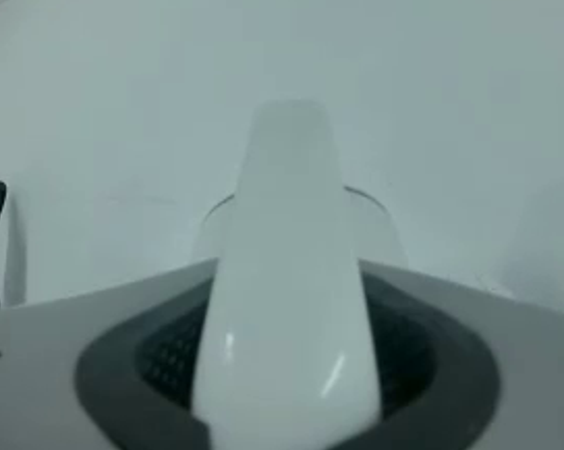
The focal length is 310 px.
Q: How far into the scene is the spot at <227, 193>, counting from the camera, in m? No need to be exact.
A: 0.90 metres, roughly.
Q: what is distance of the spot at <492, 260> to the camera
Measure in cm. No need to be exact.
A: Its depth is about 75 centimetres.
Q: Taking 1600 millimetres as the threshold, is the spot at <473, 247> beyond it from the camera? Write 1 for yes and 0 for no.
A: 0
